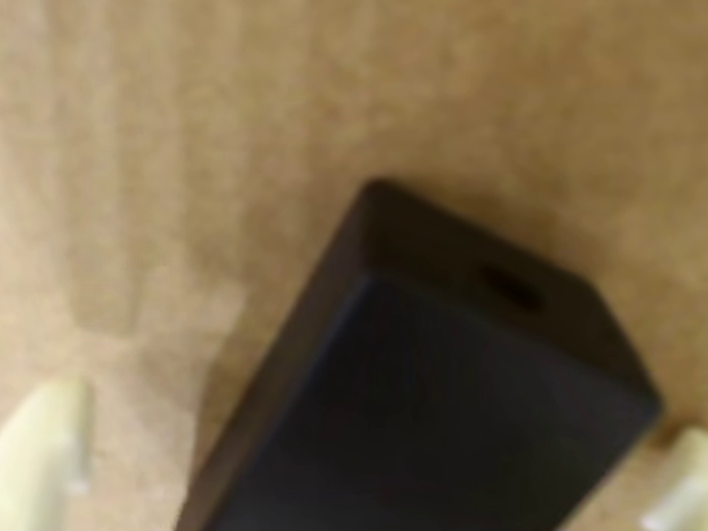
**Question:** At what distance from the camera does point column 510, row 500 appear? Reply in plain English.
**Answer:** About 105 millimetres.

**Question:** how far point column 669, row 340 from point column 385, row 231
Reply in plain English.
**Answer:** 29 millimetres or so.

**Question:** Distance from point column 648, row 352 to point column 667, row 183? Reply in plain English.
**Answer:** Roughly 16 millimetres.

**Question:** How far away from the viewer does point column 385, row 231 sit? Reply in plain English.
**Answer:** That's 102 millimetres.

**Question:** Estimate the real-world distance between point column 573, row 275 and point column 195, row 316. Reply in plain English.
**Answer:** I get 32 millimetres.

